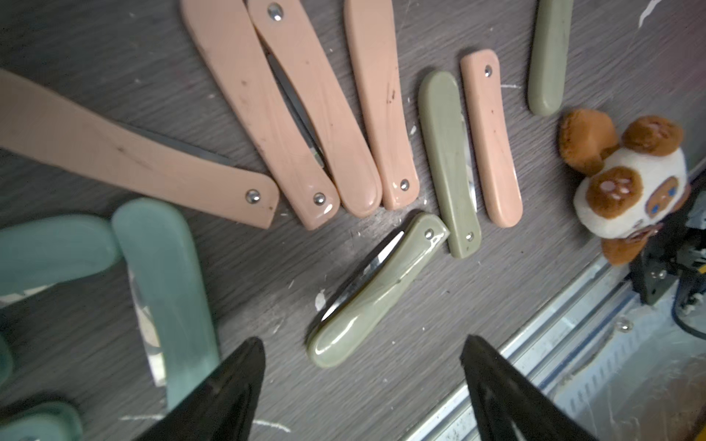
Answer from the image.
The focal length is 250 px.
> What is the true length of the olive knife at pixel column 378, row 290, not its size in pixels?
97mm
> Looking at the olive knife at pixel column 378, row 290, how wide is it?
28mm
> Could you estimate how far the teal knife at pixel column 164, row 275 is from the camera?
97mm
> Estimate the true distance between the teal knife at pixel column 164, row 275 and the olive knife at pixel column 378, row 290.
96mm
